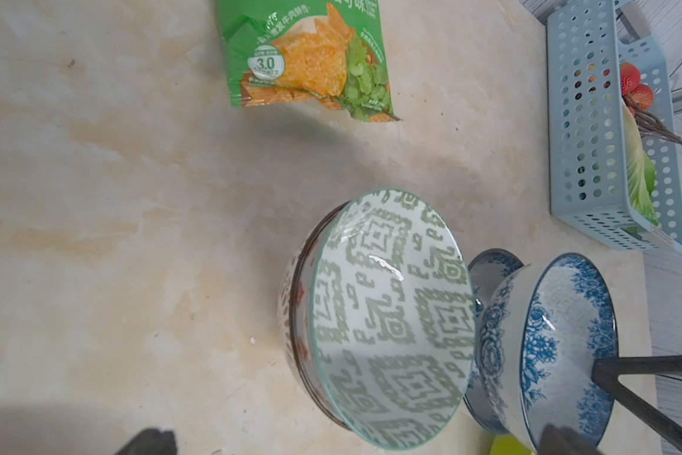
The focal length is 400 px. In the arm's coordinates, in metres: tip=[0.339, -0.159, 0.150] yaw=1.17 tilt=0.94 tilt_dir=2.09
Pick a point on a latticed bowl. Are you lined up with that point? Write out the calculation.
Latticed bowl: pixel (297, 330)
Going straight down, the gripper lands at: (167, 367)
Error right in the image: about 0.035 m
Error up in the image: about 0.017 m
Image right, in the arm's axes = (cos(yaw), sin(yaw)) = (cos(1.17), sin(1.17)) = (0.390, 0.921)
Image up, in the arm's axes = (-sin(yaw), cos(yaw)) = (-0.921, 0.390)
Move = error right * image right + error up * image up = 0.035 * (0.390, 0.921) + 0.017 * (-0.921, 0.390) = (-0.002, 0.039) m
Goal = tip + move = (0.339, -0.159) + (-0.002, 0.039) = (0.337, -0.120) m
Length of the move = sqrt((-0.002)^2 + 0.039^2) = 0.039 m
Lined up (within 0.02 m)? 0.039 >= 0.02, so no
